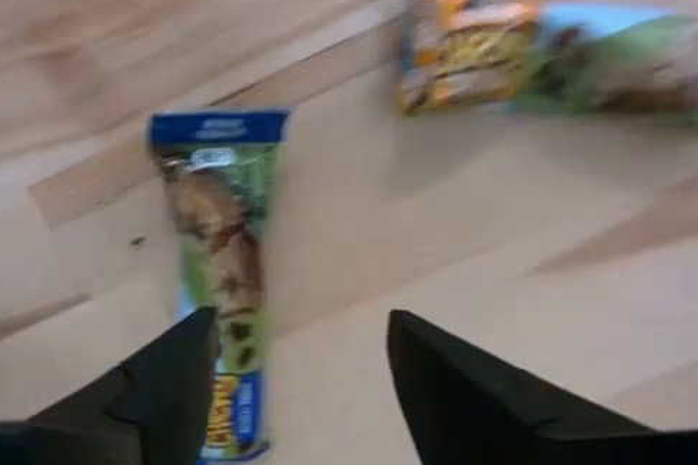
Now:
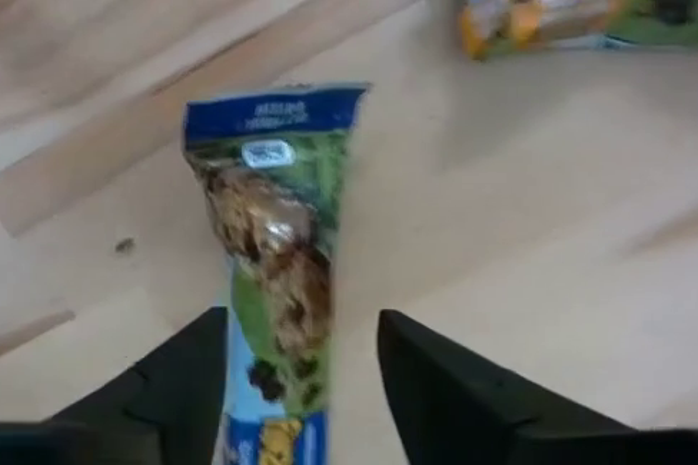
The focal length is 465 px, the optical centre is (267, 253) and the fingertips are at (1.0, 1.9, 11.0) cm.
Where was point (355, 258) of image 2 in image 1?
[309, 263]
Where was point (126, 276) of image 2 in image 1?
[136, 268]
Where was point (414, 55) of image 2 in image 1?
[369, 109]
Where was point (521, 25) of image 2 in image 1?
[440, 93]
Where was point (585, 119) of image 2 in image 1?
[497, 166]
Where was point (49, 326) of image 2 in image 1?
[69, 305]
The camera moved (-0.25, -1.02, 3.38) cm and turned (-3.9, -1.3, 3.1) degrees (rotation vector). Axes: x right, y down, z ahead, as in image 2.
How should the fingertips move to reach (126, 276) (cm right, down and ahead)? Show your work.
In image 1: (136, 268)
Lens distortion: small
With the camera's turn undone = (136, 268) rotated by (3.9, 1.3, -3.1) degrees = (148, 243)
Shift in y = 243 - 276 = -33 px
Pixels from centre = 243 - 253 = -10 px
Depth = (focal length * move down - pixels from centre * move ahead) / shift = (465 * (-1.02) - (-10) * 3.38) / (-33) = (-474.3 - (-33.8)) / (-33) = -440.5 / (-33) = 13.3 cm
Right of the camera = (x - centre x) * depth / focal length = (126 - 267) * 13.3 / 465 = -4.0 cm
Down from the camera = (y - centre y) * depth / focal length = (276 - 253) * 13.3 / 465 = 0.7 cm
Offset = (right, down, depth) - fingertips = (-4.0, 0.7, 13.3) - (1.0, 1.9, 11.0) = (-5.0, -1.2, 2.3) cm
Is that point where the fingertips would close? no
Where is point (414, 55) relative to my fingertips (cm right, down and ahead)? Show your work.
In image 1: (369, 109)
Lens distortion: small
With the camera's turn undone = (369, 109) rotated by (3.9, 1.3, -3.1) degrees = (374, 67)
Shift in x = 374 - 414 = -40 px
Pixels from centre = 374 - 267 = 107 px
Depth = (focal length * move right - pixels from centre * move ahead) / shift = (465 * (-0.25) - 107 * 3.38) / (-40) = (-116.25 - 361.66) / (-40) = -477.91 / (-40) = 11.9 cm
Right of the camera = (x - centre x) * depth / focal length = (414 - 267) * 11.9 / 465 = 3.8 cm
Down from the camera = (y - centre y) * depth / focal length = (55 - 253) * 11.9 / 465 = -5.1 cm
Offset = (right, down, depth) - fingertips = (3.8, -5.1, 11.9) - (1.0, 1.9, 11.0) = (2.8, -7.0, 0.9) cm
Is that point where the fingertips would close? no
